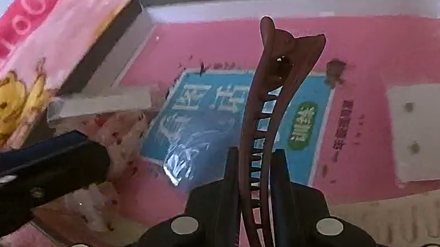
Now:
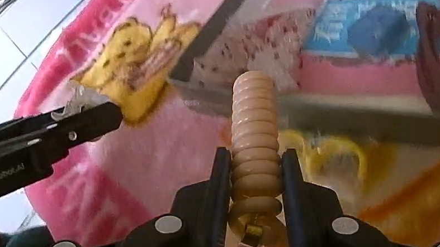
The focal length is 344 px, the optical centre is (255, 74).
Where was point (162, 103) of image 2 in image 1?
hidden
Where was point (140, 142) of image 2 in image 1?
out of view
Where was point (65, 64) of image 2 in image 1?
out of view
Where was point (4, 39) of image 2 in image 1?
out of view
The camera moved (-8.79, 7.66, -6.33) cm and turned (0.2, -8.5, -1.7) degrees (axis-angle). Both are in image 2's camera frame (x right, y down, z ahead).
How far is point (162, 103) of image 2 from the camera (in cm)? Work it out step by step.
Same point in image 1: hidden, so can't triangulate
Depth: about 32.8 cm
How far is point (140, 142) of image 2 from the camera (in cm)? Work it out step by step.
Same point in image 1: out of view, so can't triangulate
Depth: about 29.8 cm
